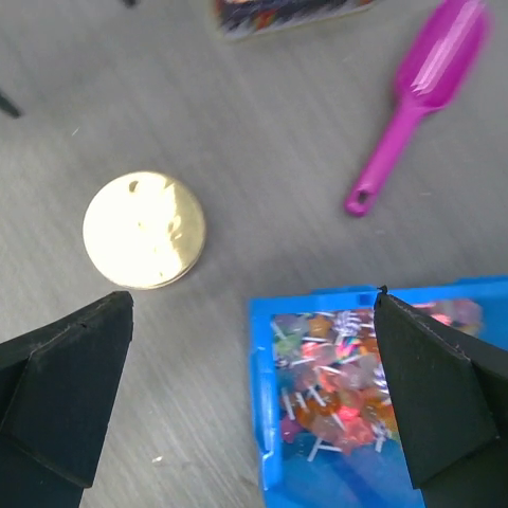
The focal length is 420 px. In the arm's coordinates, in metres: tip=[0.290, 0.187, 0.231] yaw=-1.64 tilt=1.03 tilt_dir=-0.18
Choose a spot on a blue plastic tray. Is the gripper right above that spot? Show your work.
Blue plastic tray: at (358, 481)
Where the gripper would land: (210, 309)
Gap right in the image: about 0.109 m
Gap up in the image: about -0.128 m
Image right, in the arm's axes = (cos(yaw), sin(yaw)) = (cos(-1.64), sin(-1.64)) = (-0.069, -0.998)
Image up, in the arm's axes = (-sin(yaw), cos(yaw)) = (0.998, -0.069)
Move = gap right * image right + gap up * image up = 0.109 * (-0.069, -0.998) + (-0.128) * (0.998, -0.069) = (-0.135, -0.100) m
Target = tip + move = (0.290, 0.187) + (-0.135, -0.100) = (0.155, 0.087) m
Distance to move = sqrt((-0.135)^2 + (-0.100)^2) = 0.168 m
Lined up (within 0.02 m)? 0.168 >= 0.02, so no
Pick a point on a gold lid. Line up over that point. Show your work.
Gold lid: at (144, 232)
Where the gripper would land: (210, 309)
Gap right in the image: about -0.052 m
Gap up in the image: about 0.052 m
Image right, in the arm's axes = (cos(yaw), sin(yaw)) = (cos(-1.64), sin(-1.64)) = (-0.069, -0.998)
Image up, in the arm's axes = (-sin(yaw), cos(yaw)) = (0.998, -0.069)
Move = gap right * image right + gap up * image up = -0.052 * (-0.069, -0.998) + 0.052 * (0.998, -0.069) = (0.055, 0.048) m
Target = tip + move = (0.290, 0.187) + (0.055, 0.048) = (0.345, 0.235) m
Distance to move = sqrt(0.055^2 + 0.048^2) = 0.073 m
Already lined up (within 0.02 m)? 0.073 >= 0.02, so no
